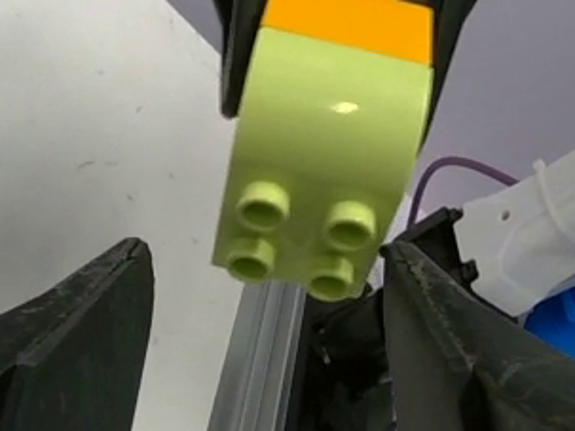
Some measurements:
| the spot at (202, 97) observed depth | 61.1 centimeters |
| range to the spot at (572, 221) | 43.4 centimeters |
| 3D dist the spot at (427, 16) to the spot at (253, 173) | 4.6 centimeters |
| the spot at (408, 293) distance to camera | 11.2 centimeters |
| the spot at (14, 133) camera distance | 43.6 centimeters |
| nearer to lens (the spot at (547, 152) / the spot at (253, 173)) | The spot at (253, 173) |
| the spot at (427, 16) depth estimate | 14.1 centimeters |
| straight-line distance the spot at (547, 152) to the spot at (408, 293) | 69.2 centimeters |
